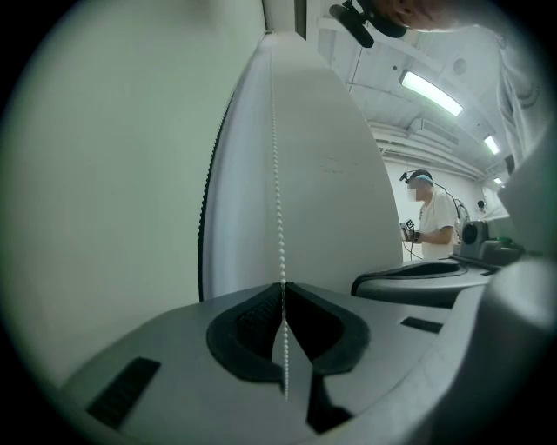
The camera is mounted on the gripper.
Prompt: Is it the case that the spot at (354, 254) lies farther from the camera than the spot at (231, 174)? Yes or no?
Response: no

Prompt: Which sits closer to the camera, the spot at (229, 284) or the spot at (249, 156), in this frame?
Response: the spot at (229, 284)

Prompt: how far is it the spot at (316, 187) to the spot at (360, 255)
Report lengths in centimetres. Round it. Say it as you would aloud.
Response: nine centimetres

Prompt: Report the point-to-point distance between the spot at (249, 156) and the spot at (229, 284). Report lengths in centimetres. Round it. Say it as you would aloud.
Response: fifteen centimetres

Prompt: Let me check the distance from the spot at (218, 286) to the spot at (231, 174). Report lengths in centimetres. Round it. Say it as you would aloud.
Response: thirteen centimetres

